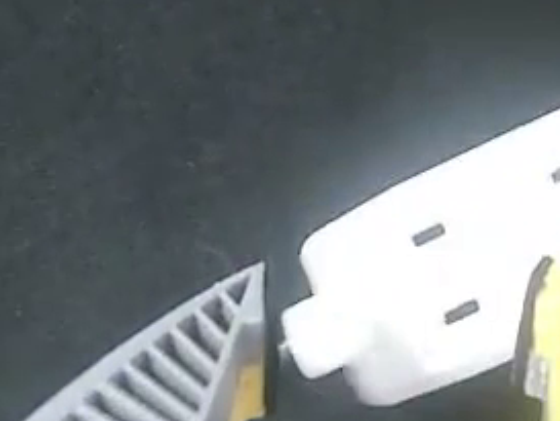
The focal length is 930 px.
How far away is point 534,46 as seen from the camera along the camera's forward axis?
15.8cm

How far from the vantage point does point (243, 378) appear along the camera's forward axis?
0.11 m

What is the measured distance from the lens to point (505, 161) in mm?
140

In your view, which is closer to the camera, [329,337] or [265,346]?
[265,346]

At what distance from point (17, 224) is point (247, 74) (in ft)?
0.16

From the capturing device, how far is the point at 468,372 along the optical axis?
5.49 inches

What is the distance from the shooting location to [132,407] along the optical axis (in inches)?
3.85

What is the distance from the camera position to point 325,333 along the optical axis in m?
0.14

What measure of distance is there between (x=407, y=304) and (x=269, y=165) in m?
0.04

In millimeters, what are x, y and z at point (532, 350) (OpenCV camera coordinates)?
(30, 16, 109)

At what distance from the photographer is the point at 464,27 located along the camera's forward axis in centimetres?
16.0

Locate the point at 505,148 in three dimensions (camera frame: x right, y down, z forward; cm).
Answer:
(3.5, -0.9, 14.1)

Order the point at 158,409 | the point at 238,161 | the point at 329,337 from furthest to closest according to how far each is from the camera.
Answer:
the point at 238,161 → the point at 329,337 → the point at 158,409

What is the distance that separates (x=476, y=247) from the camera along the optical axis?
0.14m

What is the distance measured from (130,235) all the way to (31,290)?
0.064 feet

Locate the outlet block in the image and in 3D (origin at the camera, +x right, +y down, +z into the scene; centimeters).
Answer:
[485,249], at (3.1, 0.6, 13.9)

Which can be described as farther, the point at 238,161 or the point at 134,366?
the point at 238,161
